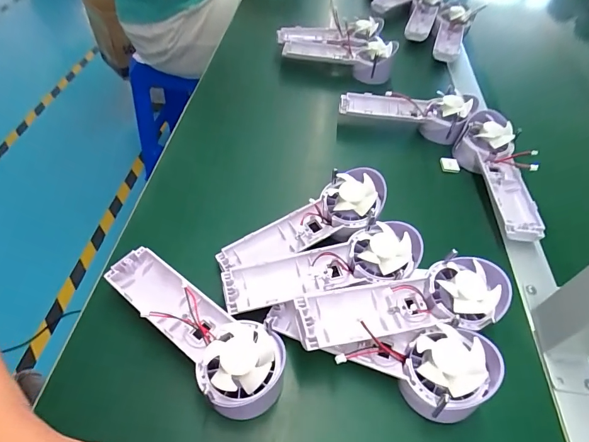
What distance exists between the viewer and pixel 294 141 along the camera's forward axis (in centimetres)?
85.0

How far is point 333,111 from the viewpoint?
0.667m

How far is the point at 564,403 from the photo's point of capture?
0.292 metres

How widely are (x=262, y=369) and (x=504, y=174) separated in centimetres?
35.6

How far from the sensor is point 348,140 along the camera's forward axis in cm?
54.7

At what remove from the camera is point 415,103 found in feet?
1.642

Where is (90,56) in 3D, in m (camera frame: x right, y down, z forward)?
(-0.981, -0.790, 1.772)

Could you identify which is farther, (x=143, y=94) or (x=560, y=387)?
(x=143, y=94)

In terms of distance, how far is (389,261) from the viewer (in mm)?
320

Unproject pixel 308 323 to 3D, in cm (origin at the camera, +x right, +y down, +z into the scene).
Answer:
(1.0, 7.5, 27.1)

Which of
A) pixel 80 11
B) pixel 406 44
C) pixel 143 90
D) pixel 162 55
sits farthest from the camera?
pixel 80 11

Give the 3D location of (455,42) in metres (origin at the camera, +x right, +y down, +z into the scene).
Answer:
(0.292, -0.324, 0.668)

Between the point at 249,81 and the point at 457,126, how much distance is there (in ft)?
1.527

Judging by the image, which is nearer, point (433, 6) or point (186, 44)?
point (433, 6)

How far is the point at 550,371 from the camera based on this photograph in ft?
1.024

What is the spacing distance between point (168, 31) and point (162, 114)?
0.744 metres

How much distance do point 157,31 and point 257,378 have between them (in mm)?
865

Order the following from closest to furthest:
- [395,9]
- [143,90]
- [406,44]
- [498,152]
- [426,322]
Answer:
[426,322] → [498,152] → [406,44] → [395,9] → [143,90]

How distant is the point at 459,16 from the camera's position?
0.667 metres

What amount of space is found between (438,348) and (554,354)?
0.427ft

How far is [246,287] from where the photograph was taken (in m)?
0.322

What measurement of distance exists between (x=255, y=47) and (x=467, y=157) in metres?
0.471

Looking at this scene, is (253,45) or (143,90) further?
(143,90)
